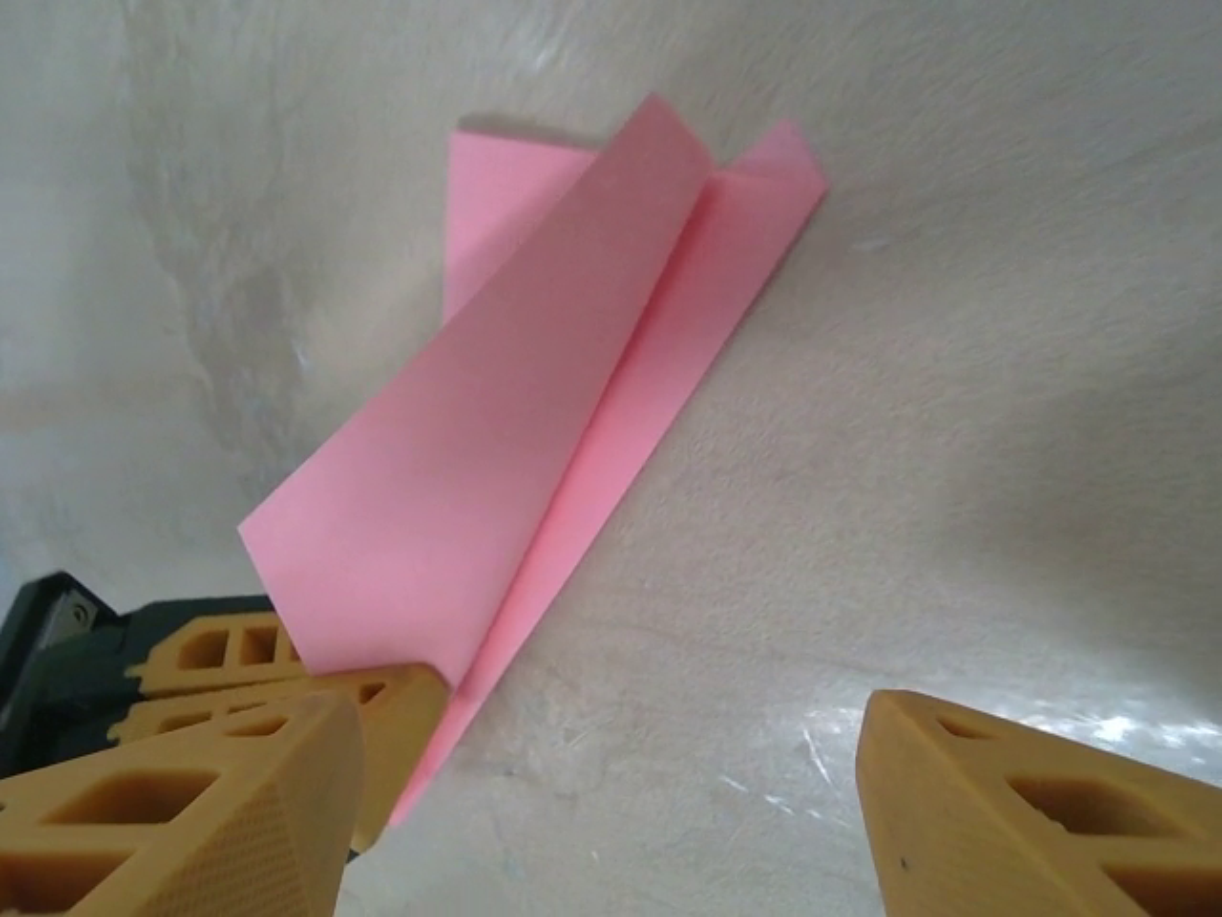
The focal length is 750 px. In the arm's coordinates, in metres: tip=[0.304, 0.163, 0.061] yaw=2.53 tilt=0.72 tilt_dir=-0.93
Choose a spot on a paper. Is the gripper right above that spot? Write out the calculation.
Paper: at (422, 543)
Going straight down, the gripper lands at: (798, 590)
Gap right in the image ≈ -0.064 m
Gap up in the image ≈ 0.002 m
Image right, in the arm's axes = (cos(yaw), sin(yaw)) = (cos(2.53), sin(2.53)) = (-0.819, 0.574)
Image up, in the arm's axes = (-sin(yaw), cos(yaw)) = (-0.574, -0.819)
Move = gap right × image right + gap up × image up = -0.064 × (-0.819, 0.574) + 0.002 × (-0.574, -0.819) = (0.051, -0.038) m
Target = tip + move = (0.304, 0.163) + (0.051, -0.038) = (0.355, 0.125) m
Length of the move = √(0.051² + (-0.038)²) = 0.064 m
Lined up (within 0.02 m)? 0.064 ≥ 0.02, so no
